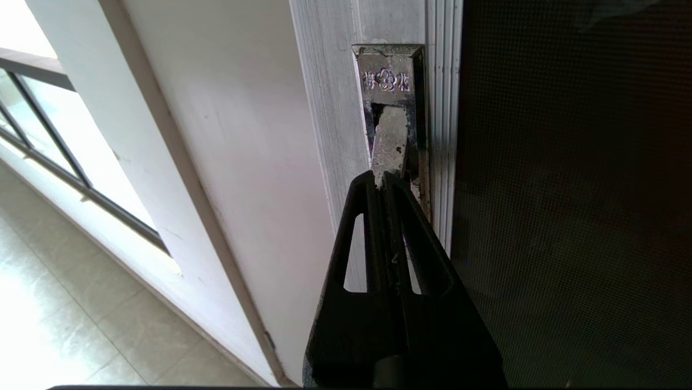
<question>How far into the scene is point 235,119, counting from the camera?
A) 5234 millimetres
B) 578 millimetres
C) 1205 millimetres
D) 2512 millimetres</question>
<answer>B</answer>
<question>Distance of point 126,321 from the lens?
A) 1838 millimetres
B) 3077 millimetres</question>
<answer>A</answer>
<question>How far is point 304,213 from me, looking through this camera?
A) 1195 millimetres
B) 602 millimetres
C) 304 millimetres
D) 153 millimetres</question>
<answer>B</answer>
<question>Which of these two is further from the camera: point 244,155, point 295,76?
A) point 244,155
B) point 295,76</question>
<answer>A</answer>
<question>how far point 295,76 from point 304,213
A) 239 millimetres
B) 160 millimetres</question>
<answer>A</answer>
<question>What is the distance between the camera and point 148,131?
A) 2703 millimetres
B) 1441 millimetres
C) 769 millimetres</question>
<answer>C</answer>
<question>need distance point 244,155 to point 148,131
A) 195 millimetres
B) 433 millimetres
C) 290 millimetres</question>
<answer>C</answer>
<question>Depth of point 38,230 from the viewer?
A) 2598 millimetres
B) 1781 millimetres</question>
<answer>A</answer>
